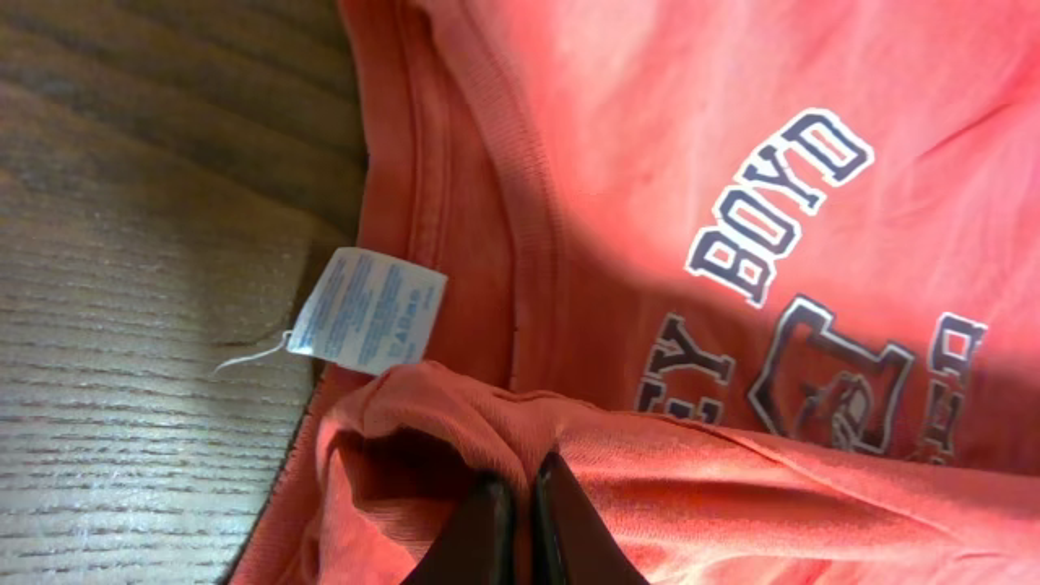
> Considering the gripper fingers open to 15 millimetres, is the white label near (366, 317) too wide to fit between them? Format: JSON
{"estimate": true}
> Direction check: does moving the T-shirt near (709, 187) to the white label near (366, 317) mean going left or right in the image? Format: JSON
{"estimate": "left"}
> Compared to the white label near (366, 317), is the T-shirt near (709, 187) down or up on screen? Format: JSON
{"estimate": "up"}
